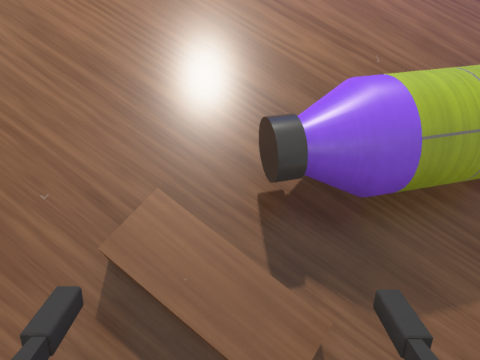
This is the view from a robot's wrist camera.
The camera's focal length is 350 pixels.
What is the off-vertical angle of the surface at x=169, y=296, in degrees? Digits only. 90
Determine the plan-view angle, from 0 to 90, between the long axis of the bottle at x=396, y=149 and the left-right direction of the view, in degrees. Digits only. 12
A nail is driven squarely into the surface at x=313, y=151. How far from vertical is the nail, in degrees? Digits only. 48
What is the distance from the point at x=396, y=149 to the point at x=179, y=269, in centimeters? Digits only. 9.9
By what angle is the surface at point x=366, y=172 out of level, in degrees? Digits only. 69
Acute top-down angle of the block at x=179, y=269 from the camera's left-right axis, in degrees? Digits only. 37
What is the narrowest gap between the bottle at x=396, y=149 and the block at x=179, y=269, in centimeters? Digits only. 3.3
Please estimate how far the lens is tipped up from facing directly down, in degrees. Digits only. 27
